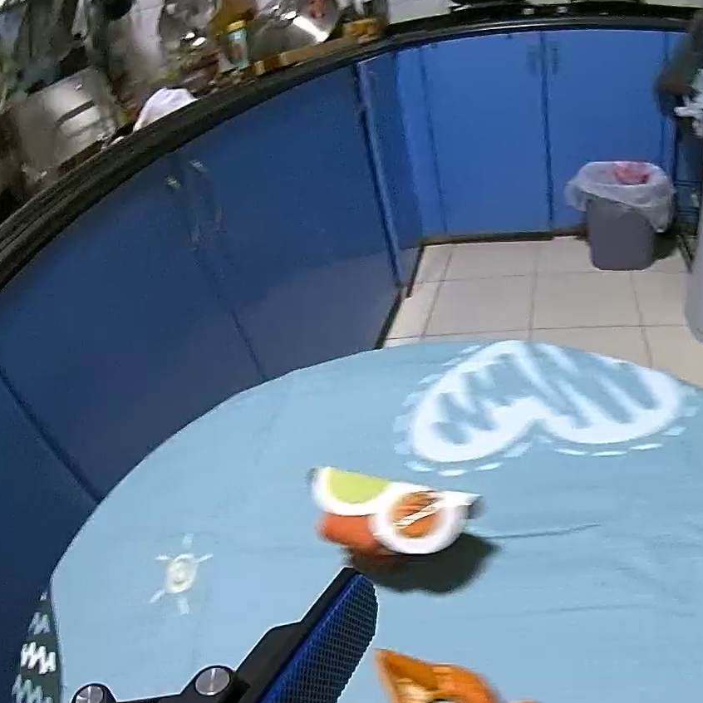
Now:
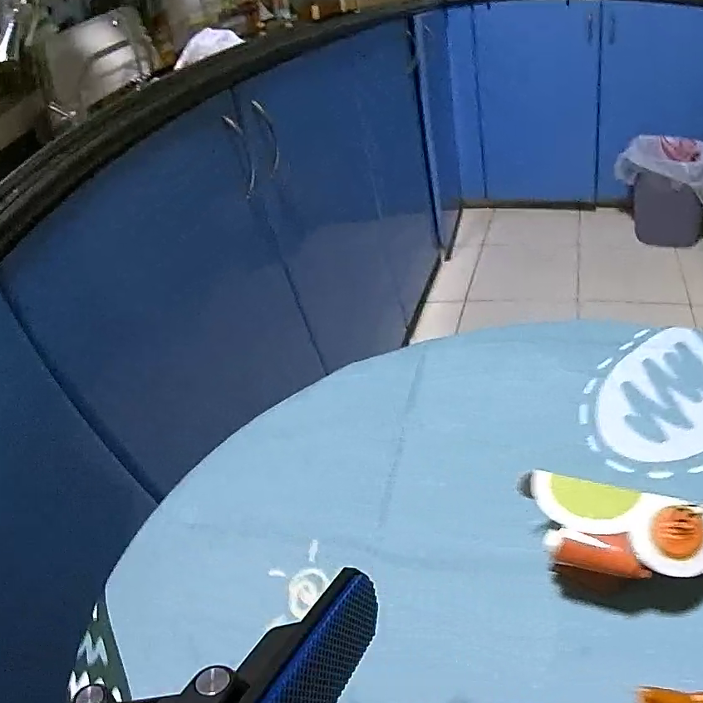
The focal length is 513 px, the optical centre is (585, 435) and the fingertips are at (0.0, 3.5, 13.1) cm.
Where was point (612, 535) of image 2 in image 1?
[358, 516]
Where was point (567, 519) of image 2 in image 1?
[332, 505]
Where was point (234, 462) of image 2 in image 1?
[142, 478]
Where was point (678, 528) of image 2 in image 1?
[414, 511]
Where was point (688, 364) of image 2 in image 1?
[507, 373]
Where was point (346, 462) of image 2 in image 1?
[219, 472]
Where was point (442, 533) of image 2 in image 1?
[275, 525]
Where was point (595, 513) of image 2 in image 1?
[352, 499]
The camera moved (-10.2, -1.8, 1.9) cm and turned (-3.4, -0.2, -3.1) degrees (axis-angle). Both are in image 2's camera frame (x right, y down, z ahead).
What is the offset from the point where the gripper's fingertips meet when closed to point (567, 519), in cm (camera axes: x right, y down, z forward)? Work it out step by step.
Same point in image 1: (332, 505)
Lens distortion: too large to triangulate
Depth ~ 17.9 cm
Right of the camera = (x - centre x) * depth / focal length = (567 - 585) * 17.9 / 513 = -0.6 cm
Down from the camera = (y - centre y) * depth / focal length = (519 - 435) * 17.9 / 513 = 2.9 cm
From the fingertips = (right, down, depth) - fingertips = (-0.6, 2.9, 17.9) - (0.0, 3.5, 13.1) = (-0.6, -0.6, 4.8) cm
Would the fingertips close on that exact spot? no
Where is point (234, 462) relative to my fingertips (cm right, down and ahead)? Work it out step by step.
Same point in image 1: (142, 478)
Lens distortion: too large to triangulate
Depth ~ 23.0 cm
Right of the camera ~ -19.0 cm
Down from the camera ~ 1.5 cm
From the fingertips = (right, down, depth) - fingertips = (-19.0, 1.5, 23.0) - (0.0, 3.5, 13.1) = (-19.0, -2.0, 9.9) cm
Would the fingertips close on that exact spot? no
